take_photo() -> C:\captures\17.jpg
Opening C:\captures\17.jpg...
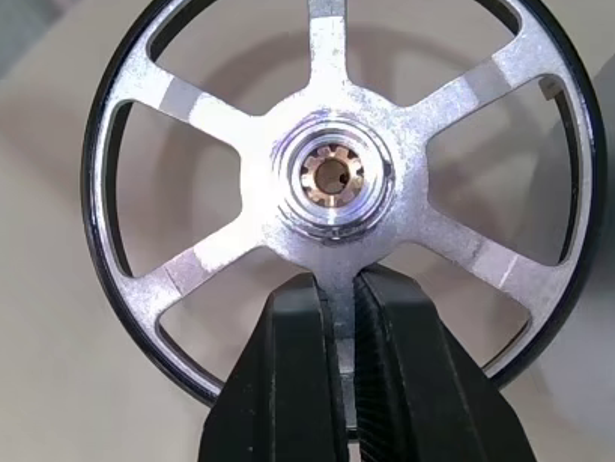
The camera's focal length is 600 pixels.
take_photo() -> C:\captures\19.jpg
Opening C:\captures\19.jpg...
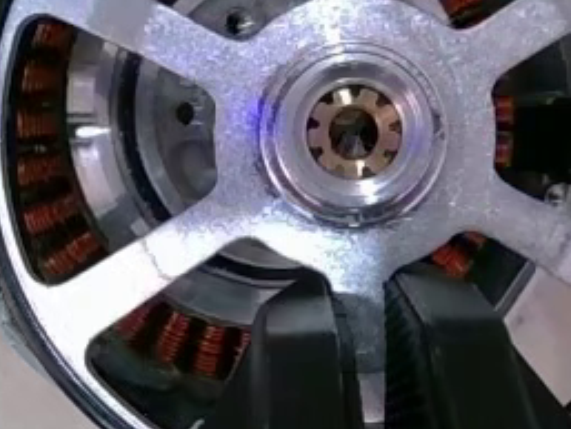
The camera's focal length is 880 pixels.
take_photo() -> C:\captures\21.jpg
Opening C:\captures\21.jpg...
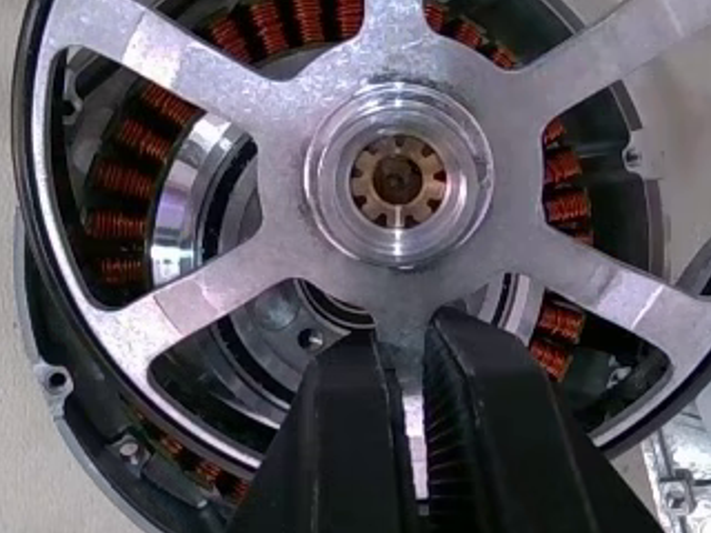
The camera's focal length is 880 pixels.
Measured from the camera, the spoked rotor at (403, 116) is 9.1 cm away.
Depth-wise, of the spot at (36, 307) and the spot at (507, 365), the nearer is the spot at (507, 365).
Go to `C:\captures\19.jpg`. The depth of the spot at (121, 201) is 11.3 cm.
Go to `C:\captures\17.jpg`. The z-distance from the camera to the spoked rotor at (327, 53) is 9.9 cm.
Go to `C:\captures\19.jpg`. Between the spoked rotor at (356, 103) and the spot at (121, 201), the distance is 3.6 cm.
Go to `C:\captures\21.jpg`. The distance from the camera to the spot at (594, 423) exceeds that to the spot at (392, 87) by 2.1 cm.
